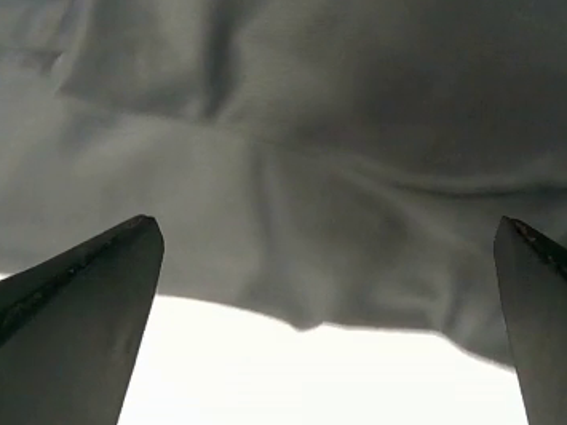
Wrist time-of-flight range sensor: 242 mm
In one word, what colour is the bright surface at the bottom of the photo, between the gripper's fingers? White
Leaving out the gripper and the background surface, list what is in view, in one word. Cloth
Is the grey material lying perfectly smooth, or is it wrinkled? Wrinkled, with some folds
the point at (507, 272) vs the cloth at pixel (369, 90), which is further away the cloth at pixel (369, 90)
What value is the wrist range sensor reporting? The wrist range sensor is reporting 242 mm.
